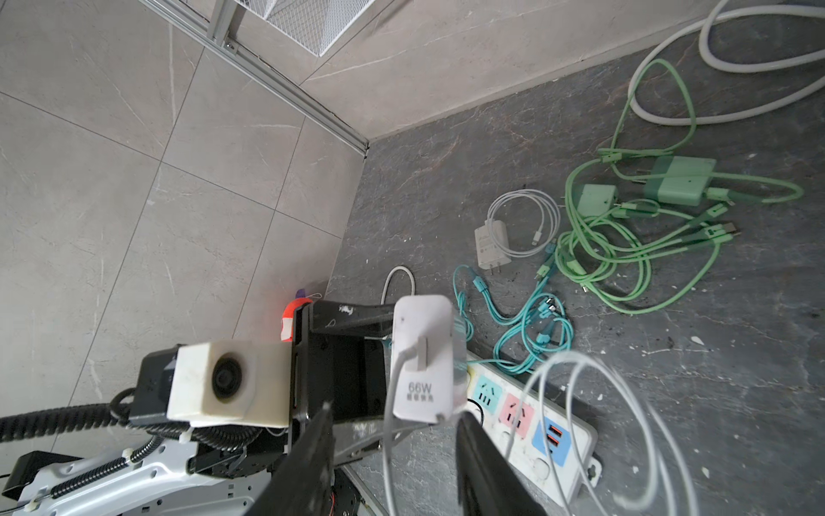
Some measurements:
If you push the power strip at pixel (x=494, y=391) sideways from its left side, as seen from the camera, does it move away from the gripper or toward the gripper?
away from the gripper
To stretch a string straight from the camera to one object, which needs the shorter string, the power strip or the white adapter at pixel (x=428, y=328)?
the white adapter
